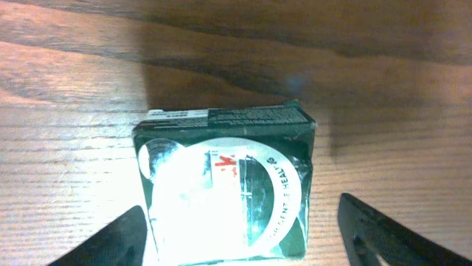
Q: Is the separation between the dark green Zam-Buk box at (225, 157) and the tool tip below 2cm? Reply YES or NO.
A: NO
